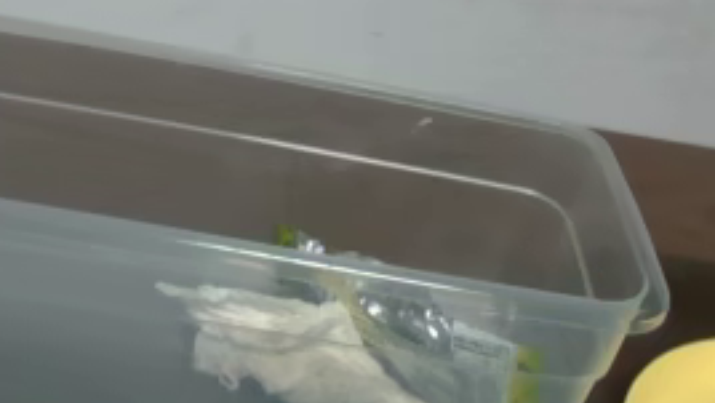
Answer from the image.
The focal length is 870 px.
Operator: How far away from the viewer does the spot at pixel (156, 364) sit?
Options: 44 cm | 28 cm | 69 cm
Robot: 28 cm
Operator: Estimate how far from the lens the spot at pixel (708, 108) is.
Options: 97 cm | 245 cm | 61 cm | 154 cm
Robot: 61 cm
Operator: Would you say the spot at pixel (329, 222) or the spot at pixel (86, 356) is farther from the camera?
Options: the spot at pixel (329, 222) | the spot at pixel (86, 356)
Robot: the spot at pixel (329, 222)
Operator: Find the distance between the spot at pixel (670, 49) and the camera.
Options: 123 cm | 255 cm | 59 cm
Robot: 59 cm
